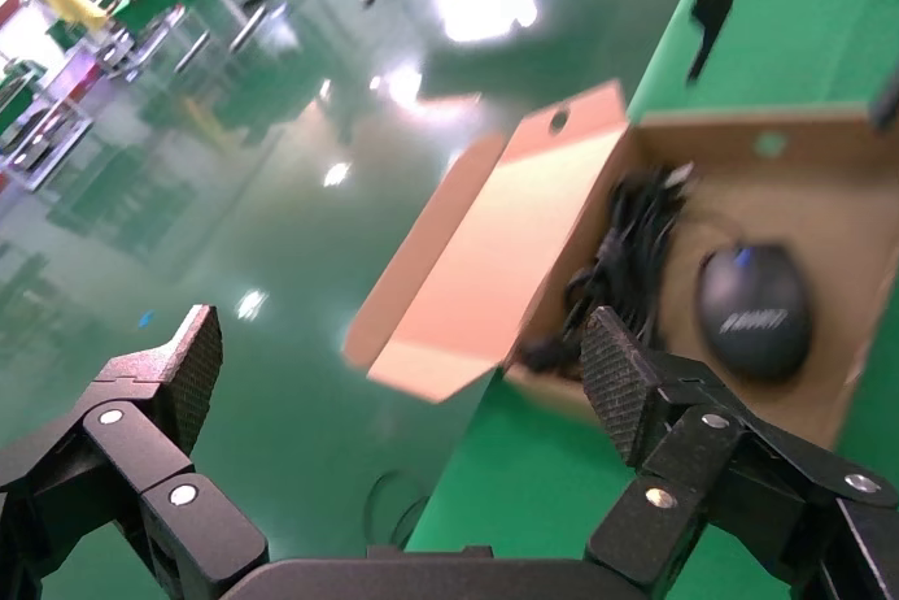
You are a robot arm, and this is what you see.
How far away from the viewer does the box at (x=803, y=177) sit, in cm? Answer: The camera is 39.7 cm from the box at (x=803, y=177).
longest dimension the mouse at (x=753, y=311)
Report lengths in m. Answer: Maybe 0.086 m.
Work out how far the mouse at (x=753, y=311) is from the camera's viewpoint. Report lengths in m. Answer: Close to 0.335 m.
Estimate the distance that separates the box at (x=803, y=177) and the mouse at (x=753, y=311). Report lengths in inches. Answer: I get 5.4 in.
